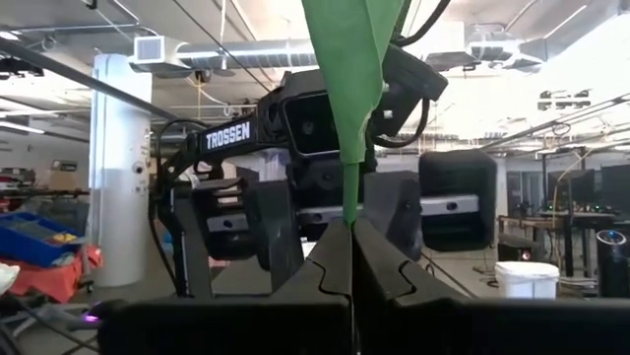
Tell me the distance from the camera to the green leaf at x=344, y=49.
Around 0.09 meters

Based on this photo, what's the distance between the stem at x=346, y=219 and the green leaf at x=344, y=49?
Around 0.05 meters

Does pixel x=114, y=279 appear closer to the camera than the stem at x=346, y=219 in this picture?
No

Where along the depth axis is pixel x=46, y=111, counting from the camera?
Around 4.50 meters

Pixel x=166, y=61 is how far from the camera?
Around 3.49 meters

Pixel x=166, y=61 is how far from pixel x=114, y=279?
Around 2.56 meters

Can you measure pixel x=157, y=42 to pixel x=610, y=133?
Around 5.65 meters

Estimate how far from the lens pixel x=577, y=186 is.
Around 3.59 meters

